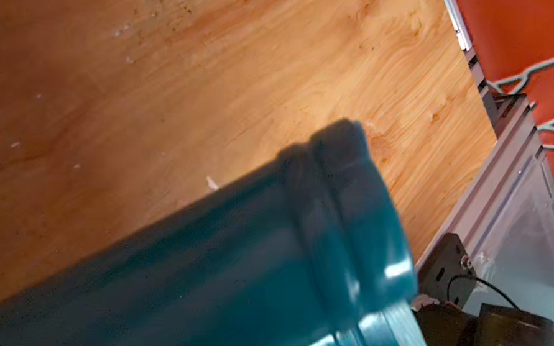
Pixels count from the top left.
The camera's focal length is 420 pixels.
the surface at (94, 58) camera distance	239 millimetres
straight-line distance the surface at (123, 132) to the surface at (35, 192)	51 millimetres
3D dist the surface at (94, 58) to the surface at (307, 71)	139 millimetres
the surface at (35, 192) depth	225 millimetres
